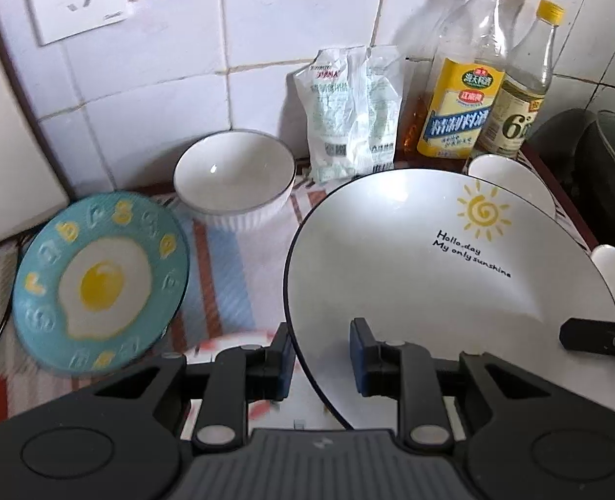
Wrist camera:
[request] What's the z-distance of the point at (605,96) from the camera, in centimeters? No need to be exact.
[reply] 46 cm.
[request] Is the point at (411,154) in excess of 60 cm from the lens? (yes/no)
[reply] No.
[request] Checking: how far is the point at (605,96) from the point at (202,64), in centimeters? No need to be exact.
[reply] 68 cm.
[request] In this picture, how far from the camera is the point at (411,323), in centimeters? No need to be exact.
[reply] 18 cm.
